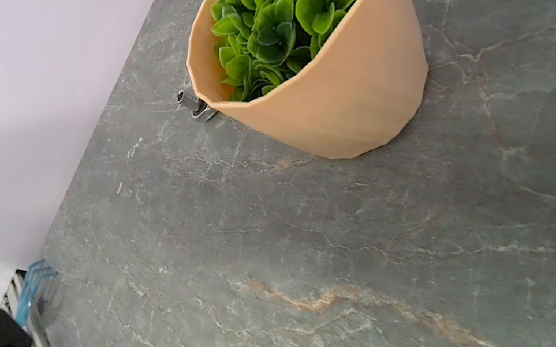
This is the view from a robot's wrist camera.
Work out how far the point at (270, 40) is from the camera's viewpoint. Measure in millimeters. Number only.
235

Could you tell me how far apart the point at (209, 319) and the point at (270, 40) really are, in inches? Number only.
9.1

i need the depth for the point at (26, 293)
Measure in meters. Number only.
0.541

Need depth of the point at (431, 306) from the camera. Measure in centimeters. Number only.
25.3

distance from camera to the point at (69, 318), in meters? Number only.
0.478

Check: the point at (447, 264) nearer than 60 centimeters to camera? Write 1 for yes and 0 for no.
1

